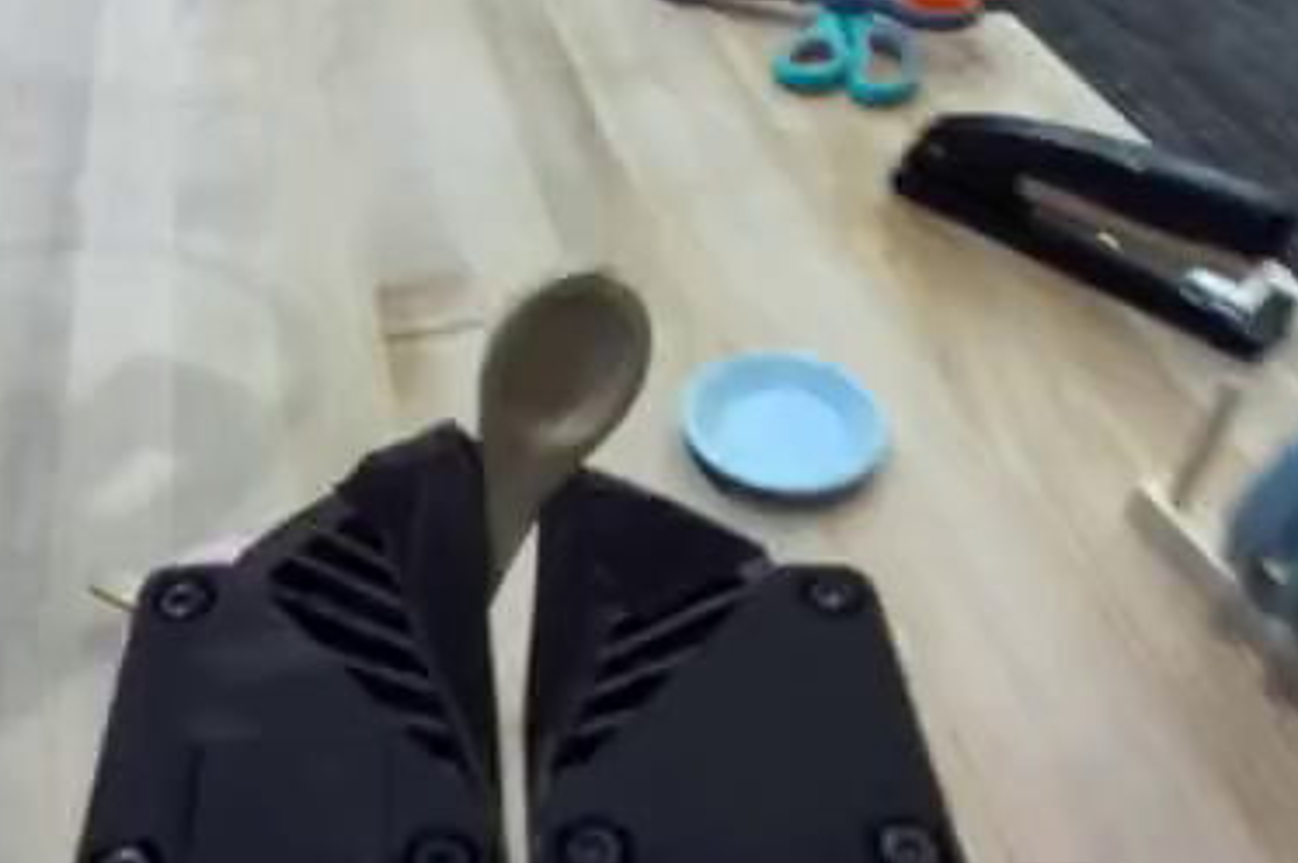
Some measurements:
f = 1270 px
Measured across, the light blue dish at column 784, row 429 comes to 3.1 in.
The depth of the light blue dish at column 784, row 429 is 19.8 in.
The distance from the camera to the black stapler at column 1104, row 227 is 22.0 in.
